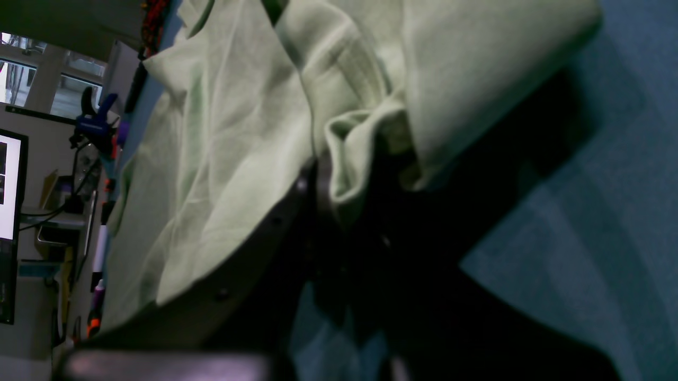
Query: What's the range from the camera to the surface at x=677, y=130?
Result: 7.1cm.
